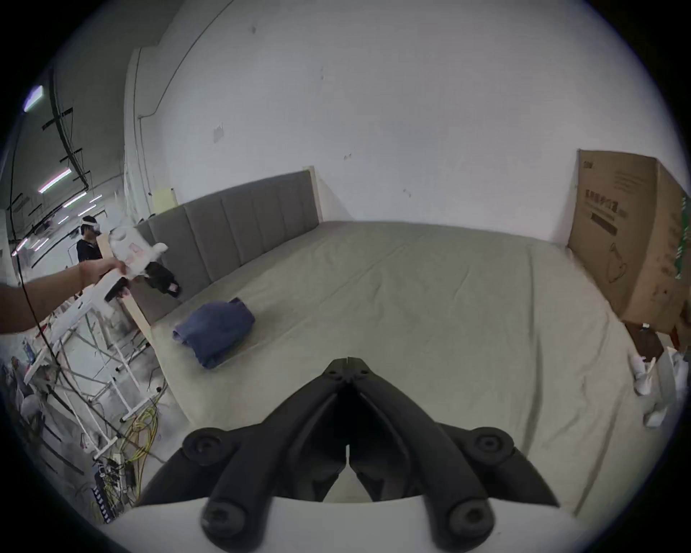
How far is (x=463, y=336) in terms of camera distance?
0.362 m

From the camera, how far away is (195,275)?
0.684 metres

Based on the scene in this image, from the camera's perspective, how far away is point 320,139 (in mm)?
1067

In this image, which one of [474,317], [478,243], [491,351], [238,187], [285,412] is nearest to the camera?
[285,412]

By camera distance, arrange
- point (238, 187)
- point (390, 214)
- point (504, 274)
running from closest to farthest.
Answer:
1. point (504, 274)
2. point (238, 187)
3. point (390, 214)

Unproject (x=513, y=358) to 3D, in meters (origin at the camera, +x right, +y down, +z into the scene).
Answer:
(0.320, 0.155, 0.281)

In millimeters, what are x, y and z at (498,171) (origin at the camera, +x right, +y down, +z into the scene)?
(722, -495, 702)

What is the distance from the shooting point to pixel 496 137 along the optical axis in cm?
62.1

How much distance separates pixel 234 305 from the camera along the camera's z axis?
47.2 centimetres

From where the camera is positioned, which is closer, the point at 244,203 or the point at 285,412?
the point at 285,412

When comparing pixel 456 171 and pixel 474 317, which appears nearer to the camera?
pixel 474 317

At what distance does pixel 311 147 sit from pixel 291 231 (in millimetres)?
572

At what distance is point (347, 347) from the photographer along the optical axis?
393 millimetres

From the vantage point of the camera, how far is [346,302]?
521 millimetres

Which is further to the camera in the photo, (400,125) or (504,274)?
(400,125)

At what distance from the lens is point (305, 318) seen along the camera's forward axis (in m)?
0.491

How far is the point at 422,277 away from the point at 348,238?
0.470 m

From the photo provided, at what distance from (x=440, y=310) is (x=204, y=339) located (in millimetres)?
551

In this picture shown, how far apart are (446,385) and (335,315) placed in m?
0.294

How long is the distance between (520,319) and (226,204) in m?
1.083

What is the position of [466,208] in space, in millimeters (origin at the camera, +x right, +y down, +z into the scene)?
(608, -345, 878)

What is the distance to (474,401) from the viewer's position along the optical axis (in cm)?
24.2

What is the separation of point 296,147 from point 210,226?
0.837m
